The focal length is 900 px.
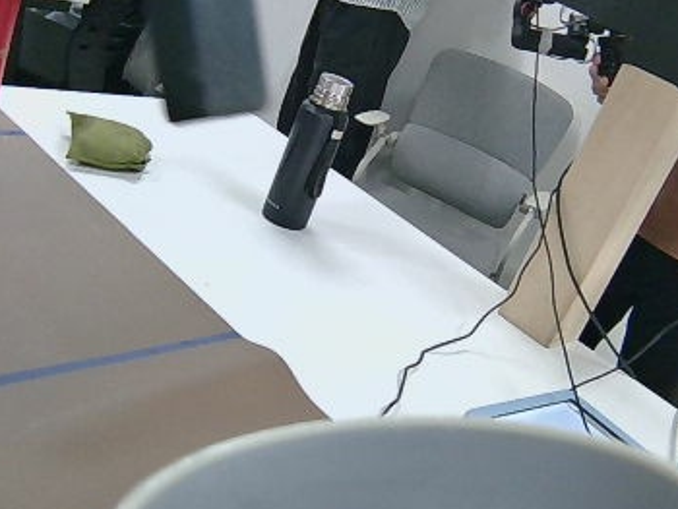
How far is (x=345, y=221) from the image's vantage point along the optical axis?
1.420 meters

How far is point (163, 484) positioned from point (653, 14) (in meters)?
1.133

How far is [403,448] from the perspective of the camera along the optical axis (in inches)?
6.39

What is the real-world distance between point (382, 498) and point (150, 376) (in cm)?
55.7

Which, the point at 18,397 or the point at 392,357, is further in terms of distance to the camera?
the point at 392,357

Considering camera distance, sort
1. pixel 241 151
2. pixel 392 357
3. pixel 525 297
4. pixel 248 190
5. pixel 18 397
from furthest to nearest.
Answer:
pixel 241 151 > pixel 248 190 > pixel 525 297 > pixel 392 357 > pixel 18 397

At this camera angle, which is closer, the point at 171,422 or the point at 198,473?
the point at 198,473

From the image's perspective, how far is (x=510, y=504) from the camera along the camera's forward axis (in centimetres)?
16.0

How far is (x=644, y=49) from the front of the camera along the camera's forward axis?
114.6 cm

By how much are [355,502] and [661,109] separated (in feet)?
3.571

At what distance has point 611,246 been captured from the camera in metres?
1.229

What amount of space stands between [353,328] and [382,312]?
3.13 inches

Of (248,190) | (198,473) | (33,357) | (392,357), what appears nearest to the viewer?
(198,473)

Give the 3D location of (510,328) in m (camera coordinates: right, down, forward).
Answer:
(0.245, 0.105, 1.281)

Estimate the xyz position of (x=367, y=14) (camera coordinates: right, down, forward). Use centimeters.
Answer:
(8.1, -69.3, 257.4)

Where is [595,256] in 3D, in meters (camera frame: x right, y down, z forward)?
(0.349, 0.003, 1.221)

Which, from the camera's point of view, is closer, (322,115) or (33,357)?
(33,357)

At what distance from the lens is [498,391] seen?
1.102 meters

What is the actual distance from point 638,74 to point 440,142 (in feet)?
4.684

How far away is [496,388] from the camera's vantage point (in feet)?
3.628

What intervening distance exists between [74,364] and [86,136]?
0.657 metres

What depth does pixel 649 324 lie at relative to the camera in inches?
62.52

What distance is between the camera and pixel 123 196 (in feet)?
3.975
